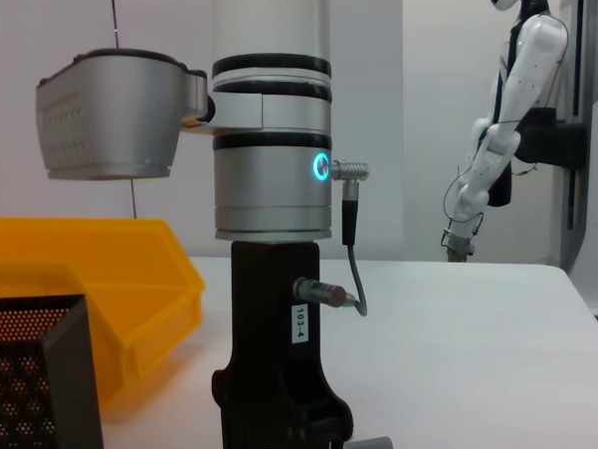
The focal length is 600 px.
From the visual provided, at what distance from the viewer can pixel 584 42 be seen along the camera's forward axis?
188.2 cm

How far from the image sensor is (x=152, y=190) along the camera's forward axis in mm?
889

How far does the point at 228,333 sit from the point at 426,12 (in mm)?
2060

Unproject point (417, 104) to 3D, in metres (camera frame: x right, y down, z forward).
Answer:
(0.475, -0.484, 2.438)

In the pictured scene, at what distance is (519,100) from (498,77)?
0.27 m

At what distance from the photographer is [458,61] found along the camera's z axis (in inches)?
93.08

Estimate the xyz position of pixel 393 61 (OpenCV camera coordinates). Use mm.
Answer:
(124, -215, 799)

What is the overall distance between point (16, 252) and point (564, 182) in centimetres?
179.9

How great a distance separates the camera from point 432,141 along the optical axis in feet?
8.07

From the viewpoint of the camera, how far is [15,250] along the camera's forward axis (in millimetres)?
576

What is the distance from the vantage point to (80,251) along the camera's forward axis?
562 millimetres

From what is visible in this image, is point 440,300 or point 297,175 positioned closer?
point 297,175

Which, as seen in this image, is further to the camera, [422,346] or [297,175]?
[422,346]

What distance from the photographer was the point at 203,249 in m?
0.90

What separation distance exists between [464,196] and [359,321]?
1499 millimetres

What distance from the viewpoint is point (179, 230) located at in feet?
2.94

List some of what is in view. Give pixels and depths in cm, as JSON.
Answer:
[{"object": "pen holder", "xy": [35, 380], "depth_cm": 31.7}]

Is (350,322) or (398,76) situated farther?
(398,76)
